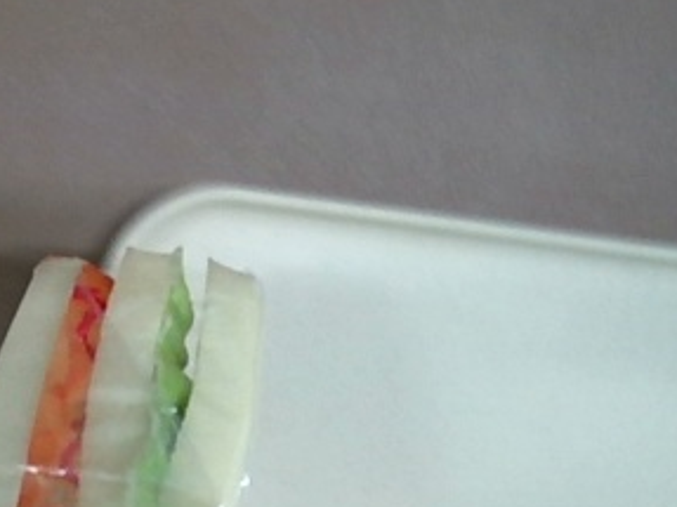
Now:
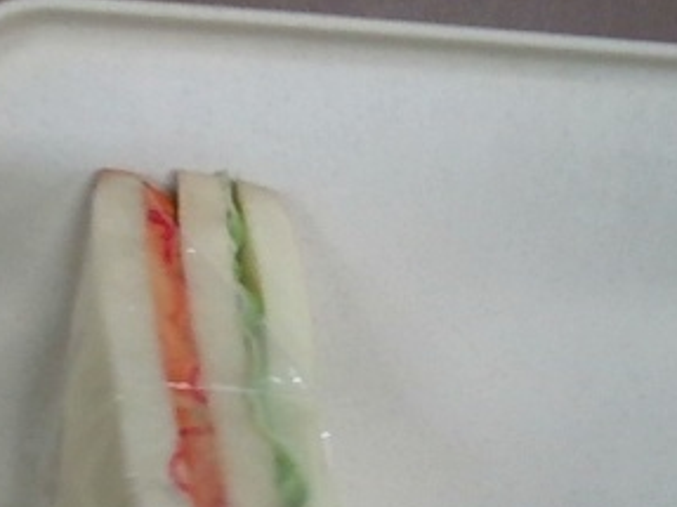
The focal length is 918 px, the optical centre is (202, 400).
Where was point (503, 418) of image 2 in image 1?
out of view
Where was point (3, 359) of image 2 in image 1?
hidden
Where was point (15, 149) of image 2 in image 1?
hidden
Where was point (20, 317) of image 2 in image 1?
hidden
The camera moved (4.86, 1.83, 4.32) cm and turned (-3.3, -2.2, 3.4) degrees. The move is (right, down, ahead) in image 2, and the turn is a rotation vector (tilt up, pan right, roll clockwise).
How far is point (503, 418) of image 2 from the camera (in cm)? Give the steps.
Same point in image 1: out of view, so can't triangulate
Depth ≈ 26.4 cm
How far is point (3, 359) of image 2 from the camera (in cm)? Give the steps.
Same point in image 1: hidden, so can't triangulate
Depth ≈ 24.2 cm
